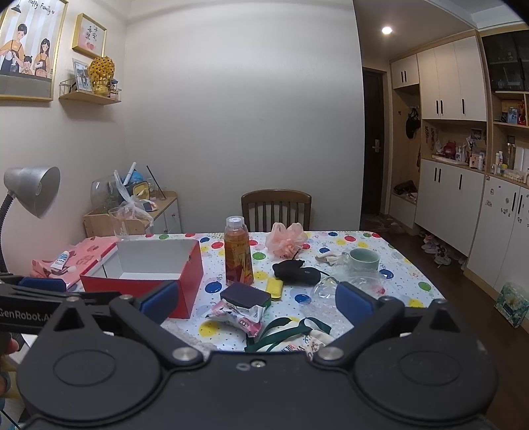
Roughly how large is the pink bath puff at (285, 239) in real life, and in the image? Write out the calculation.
Actual size ~ 12.2 cm
Edges: (276, 257), (295, 223)
Apparent size = sqrt((295 - 276)**2 + (257 - 223)**2) = 39 px
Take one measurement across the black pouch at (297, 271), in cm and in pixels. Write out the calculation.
Actual size ~ 12.5 cm
Edges: (273, 270), (321, 273)
Apparent size = sqrt((321 - 273)**2 + (273 - 270)**2) = 48 px
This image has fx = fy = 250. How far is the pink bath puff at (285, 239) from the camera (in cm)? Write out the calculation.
Depth = focal length * actual size / apparent size = 250 * 12.2 / 39 = 78.2 cm
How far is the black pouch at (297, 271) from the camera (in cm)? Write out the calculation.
Depth = focal length * actual size / apparent size = 250 * 12.5 / 48 = 65.1 cm
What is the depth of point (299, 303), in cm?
55.5
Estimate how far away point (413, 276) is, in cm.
61.3
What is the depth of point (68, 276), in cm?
62.3
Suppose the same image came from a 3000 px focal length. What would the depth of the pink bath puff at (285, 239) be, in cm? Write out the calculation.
Depth = focal length * actual size / apparent size = 3000 * 12.2 / 39 = 938.5 cm
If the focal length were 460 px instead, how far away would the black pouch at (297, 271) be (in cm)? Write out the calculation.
Depth = focal length * actual size / apparent size = 460 * 12.5 / 48 = 119.8 cm
